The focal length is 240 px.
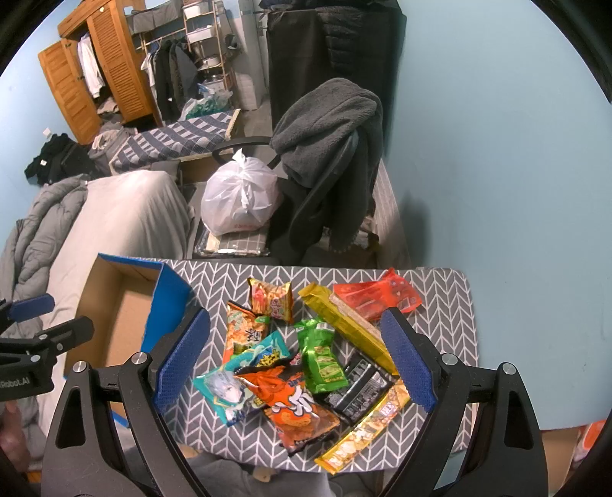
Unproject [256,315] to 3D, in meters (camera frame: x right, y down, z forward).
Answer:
(-0.070, 0.119, 0.397)

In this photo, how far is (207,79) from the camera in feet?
5.593

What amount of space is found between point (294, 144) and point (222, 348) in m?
0.454

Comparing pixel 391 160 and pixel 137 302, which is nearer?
pixel 137 302

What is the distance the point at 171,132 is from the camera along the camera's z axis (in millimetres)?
1522

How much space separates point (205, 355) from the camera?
0.390m

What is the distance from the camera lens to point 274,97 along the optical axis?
884 mm

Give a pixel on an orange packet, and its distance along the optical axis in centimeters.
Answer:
(293, 405), 25.5 centimeters

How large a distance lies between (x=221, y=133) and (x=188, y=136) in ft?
0.964

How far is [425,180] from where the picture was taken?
24.65 inches

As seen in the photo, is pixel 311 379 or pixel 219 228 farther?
pixel 219 228

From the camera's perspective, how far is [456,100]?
37.2 cm

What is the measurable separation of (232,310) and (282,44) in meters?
0.893

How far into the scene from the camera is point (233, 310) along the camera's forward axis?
378 millimetres

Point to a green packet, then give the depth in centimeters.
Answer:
[321,359], 32.9 centimeters

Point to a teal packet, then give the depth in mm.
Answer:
(232, 387), 304 mm

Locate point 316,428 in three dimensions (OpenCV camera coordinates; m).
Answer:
(0.029, 0.256, 0.261)

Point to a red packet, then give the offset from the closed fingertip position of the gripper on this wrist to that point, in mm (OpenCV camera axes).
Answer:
(374, 296), offset (138, 51, 269)

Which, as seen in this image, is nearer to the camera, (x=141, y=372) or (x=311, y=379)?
(x=141, y=372)

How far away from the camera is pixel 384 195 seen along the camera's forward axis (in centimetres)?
107.9

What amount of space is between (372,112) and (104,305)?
722mm

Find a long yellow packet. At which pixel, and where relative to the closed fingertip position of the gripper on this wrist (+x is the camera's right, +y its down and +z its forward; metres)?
[345,325], offset (0.077, 0.087, 0.226)

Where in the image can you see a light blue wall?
(497, 153)
